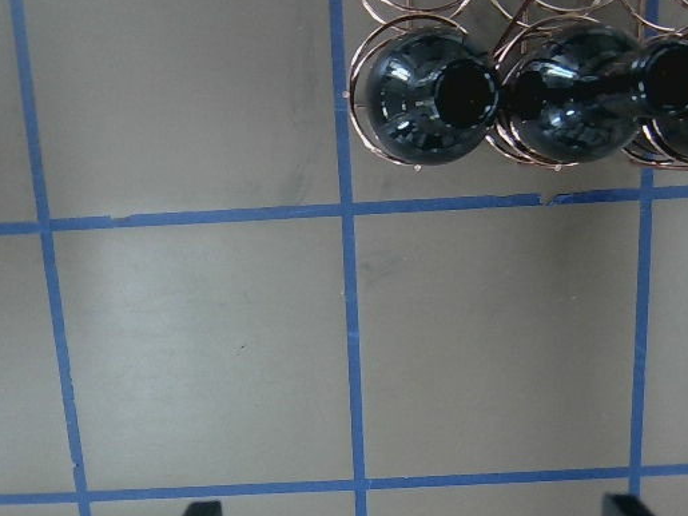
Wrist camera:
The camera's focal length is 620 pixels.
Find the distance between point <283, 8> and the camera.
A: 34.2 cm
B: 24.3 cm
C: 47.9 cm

C

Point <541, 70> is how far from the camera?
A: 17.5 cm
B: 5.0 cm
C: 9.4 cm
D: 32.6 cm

D

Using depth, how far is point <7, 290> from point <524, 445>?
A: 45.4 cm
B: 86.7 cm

A

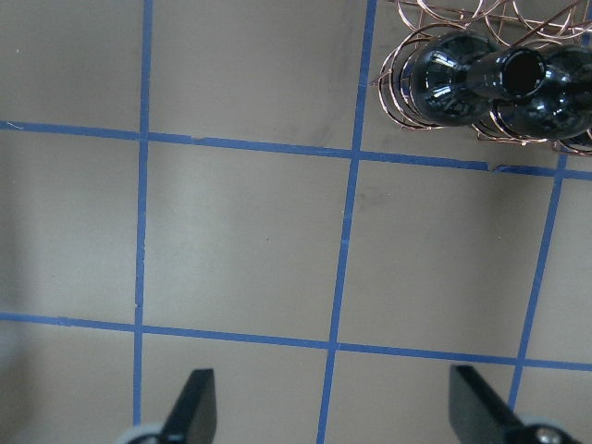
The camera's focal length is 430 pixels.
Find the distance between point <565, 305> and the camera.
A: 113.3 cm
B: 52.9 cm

B

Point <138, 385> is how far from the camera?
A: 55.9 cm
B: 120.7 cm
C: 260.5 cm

A

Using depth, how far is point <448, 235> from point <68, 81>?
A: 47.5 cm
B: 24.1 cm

A

